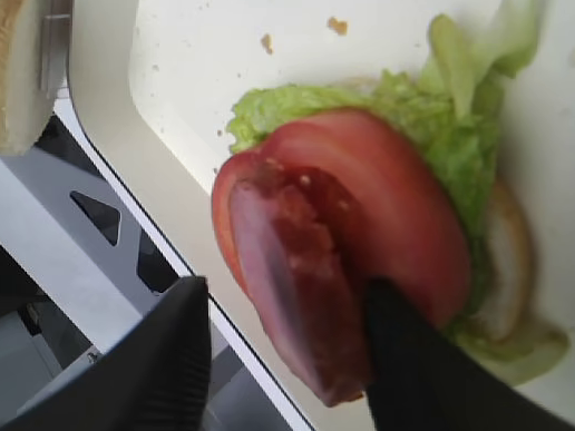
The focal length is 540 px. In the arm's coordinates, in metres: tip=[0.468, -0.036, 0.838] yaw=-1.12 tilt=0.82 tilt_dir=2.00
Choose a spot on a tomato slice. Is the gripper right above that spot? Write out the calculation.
Tomato slice: at (396, 197)
Where the gripper would land: (436, 234)
Error right in the image ≈ 0.011 m, after correcting for the viewing angle (in raw pixels, the point is left of the landing spot)
Error up in the image ≈ 0.027 m
Image right, in the arm's axes = (cos(yaw), sin(yaw)) = (cos(-1.12), sin(-1.12)) = (0.436, -0.900)
Image up, in the arm's axes = (-sin(yaw), cos(yaw)) = (0.900, 0.436)
Move = error right × image right + error up × image up = 0.011 × (0.436, -0.900) + 0.027 × (0.900, 0.436) = (0.029, 0.002) m
Target = tip + move = (0.468, -0.036) + (0.029, 0.002) = (0.497, -0.034) m
Distance to move = √(0.029² + 0.002²) = 0.029 m
Lined up (within 0.02 m)? 0.029 ≥ 0.02, so no
